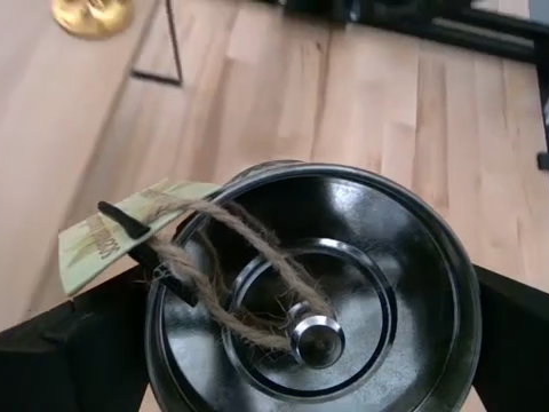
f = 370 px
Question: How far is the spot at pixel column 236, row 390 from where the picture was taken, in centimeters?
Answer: The depth is 9.3cm.

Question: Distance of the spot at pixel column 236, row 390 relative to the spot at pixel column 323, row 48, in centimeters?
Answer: roughly 53.8cm

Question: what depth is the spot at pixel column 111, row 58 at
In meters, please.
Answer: Looks like 0.317m.

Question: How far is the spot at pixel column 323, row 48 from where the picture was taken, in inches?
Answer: Around 21.5in.

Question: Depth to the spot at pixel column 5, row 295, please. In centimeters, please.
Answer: 23.6cm, roughly.

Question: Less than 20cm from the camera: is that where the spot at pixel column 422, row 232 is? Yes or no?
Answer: Yes

